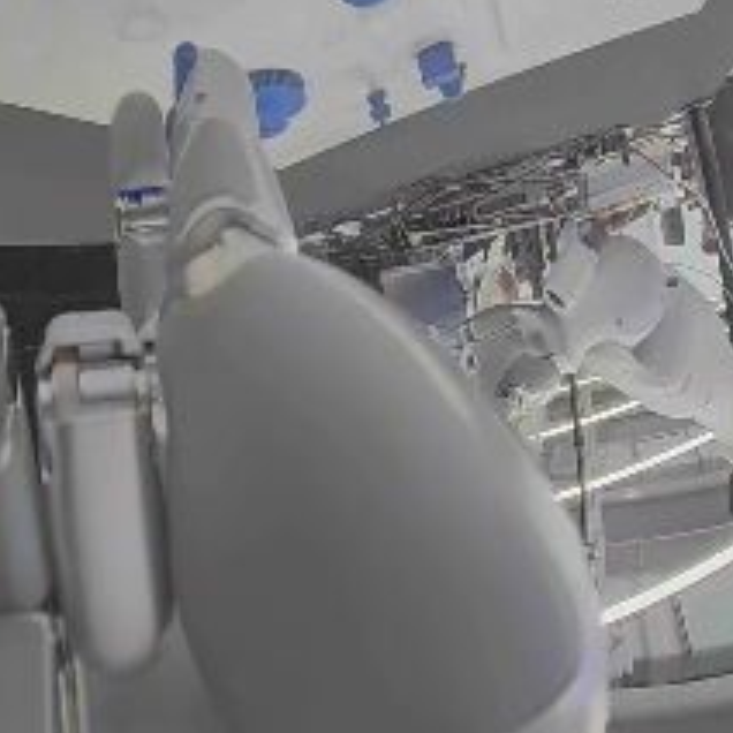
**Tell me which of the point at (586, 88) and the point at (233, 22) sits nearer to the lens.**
the point at (233, 22)

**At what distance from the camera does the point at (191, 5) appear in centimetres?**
roughly 15.9 cm

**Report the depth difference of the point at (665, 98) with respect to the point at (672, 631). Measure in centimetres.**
roughly -250.7 cm

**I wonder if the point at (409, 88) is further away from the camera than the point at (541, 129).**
no

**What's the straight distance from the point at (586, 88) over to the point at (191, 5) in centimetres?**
roughly 40.5 cm

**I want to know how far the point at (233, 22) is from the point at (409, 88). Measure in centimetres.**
roughly 16.3 cm

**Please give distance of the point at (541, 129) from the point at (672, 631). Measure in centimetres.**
roughly 376.2 cm

